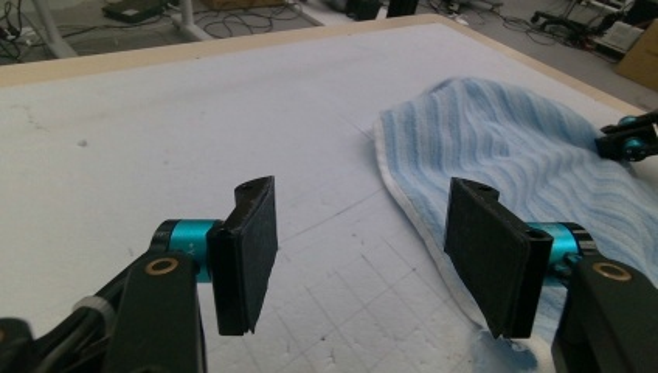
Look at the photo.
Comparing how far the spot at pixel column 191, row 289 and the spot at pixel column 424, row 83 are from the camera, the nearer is the spot at pixel column 191, row 289.
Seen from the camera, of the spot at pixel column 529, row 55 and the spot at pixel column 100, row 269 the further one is the spot at pixel column 529, row 55.
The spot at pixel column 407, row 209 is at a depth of 23 cm.
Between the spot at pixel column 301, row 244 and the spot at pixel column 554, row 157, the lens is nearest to the spot at pixel column 301, row 244.
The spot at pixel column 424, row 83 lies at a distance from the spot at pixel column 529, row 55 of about 258 cm.
